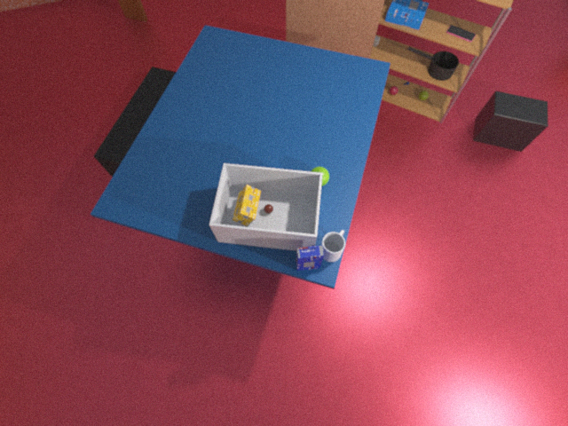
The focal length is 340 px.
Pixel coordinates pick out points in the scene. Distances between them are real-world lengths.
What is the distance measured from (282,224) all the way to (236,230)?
0.234 m

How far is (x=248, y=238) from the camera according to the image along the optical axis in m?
1.276

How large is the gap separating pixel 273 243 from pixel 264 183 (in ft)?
0.863

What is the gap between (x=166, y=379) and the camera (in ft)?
5.862

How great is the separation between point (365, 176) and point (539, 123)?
1102mm

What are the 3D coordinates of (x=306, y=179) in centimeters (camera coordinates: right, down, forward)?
(8.8, -13.0, 133.1)

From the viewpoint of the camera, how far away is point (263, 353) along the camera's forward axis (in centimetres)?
183.5

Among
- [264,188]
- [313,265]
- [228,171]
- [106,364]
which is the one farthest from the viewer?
[106,364]

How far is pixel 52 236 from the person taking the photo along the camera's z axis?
84.22 inches

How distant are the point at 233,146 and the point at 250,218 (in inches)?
17.96

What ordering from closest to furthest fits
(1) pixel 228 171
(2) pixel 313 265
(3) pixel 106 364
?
(2) pixel 313 265
(1) pixel 228 171
(3) pixel 106 364

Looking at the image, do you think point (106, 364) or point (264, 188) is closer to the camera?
point (264, 188)

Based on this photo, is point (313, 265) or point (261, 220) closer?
point (313, 265)

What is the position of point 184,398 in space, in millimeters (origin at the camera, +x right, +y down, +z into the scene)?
(-512, 953, 1747)

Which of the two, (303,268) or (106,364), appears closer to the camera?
(303,268)

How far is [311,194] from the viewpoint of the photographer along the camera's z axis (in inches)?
56.55

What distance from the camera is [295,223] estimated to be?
4.540ft

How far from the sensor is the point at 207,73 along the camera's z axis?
175.1 cm

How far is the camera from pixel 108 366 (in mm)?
1816

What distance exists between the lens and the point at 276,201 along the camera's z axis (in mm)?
1426

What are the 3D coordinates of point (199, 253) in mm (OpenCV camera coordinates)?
(-517, 246, 2081)

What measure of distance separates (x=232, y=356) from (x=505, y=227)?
5.970 feet

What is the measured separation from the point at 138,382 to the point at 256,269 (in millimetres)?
847
